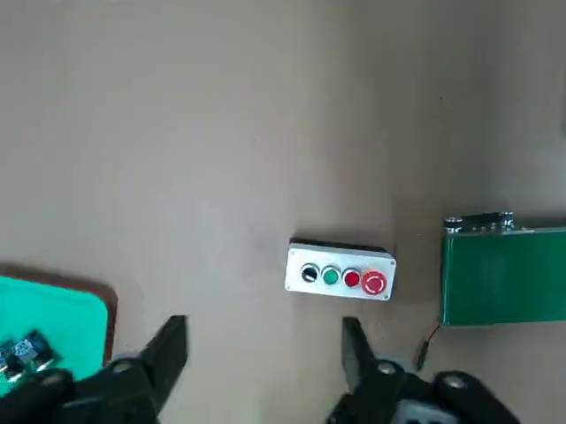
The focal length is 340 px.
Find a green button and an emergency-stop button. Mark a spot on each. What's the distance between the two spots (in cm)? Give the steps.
Green button: pixel (331, 276), depth: about 53.4 cm
Emergency-stop button: pixel (374, 282), depth: about 52.4 cm
Gap across the image: about 6.5 cm
Depth gap = 53.4 - 52.4 = 1.0 cm
Straight-line distance = sqrt(gap across the image^2 + depth gap^2) = sqrt(6.5^2 + 1.0^2) = 6.6 cm
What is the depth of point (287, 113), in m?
0.560
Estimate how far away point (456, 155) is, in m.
0.570
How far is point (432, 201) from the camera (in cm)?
58.6
